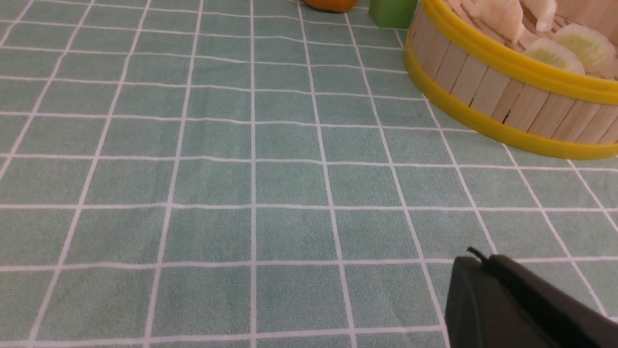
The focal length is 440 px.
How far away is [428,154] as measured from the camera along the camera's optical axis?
12.61 inches

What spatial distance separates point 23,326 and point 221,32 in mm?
280

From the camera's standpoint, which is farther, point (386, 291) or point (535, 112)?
point (535, 112)

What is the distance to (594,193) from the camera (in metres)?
0.327

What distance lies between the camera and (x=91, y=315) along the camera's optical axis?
20.3cm

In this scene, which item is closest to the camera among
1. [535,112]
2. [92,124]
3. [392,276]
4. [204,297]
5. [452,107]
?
[204,297]

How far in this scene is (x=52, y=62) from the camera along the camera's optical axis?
326 mm

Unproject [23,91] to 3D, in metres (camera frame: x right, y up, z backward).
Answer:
(-0.198, 0.061, -0.300)

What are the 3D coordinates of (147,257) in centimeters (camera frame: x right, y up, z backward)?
(-8.6, -4.0, -22.7)

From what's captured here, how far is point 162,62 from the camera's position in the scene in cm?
34.5

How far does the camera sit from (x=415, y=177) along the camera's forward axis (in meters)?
0.302

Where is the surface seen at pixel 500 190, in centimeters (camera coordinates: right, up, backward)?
(13.4, -0.8, -31.1)

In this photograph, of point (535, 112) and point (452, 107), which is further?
point (452, 107)

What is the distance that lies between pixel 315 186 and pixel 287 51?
0.518 ft

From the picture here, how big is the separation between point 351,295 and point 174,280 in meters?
0.092

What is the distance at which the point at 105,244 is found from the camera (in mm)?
229

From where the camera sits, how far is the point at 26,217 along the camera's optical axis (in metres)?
0.234

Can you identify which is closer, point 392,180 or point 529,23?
point 392,180

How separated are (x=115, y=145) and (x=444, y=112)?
248mm

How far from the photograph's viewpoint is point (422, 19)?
14.06 inches

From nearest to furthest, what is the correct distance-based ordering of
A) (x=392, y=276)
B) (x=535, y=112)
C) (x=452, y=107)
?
1. (x=392, y=276)
2. (x=535, y=112)
3. (x=452, y=107)

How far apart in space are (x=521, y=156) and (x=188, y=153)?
0.247 m

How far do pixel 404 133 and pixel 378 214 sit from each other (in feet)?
0.287
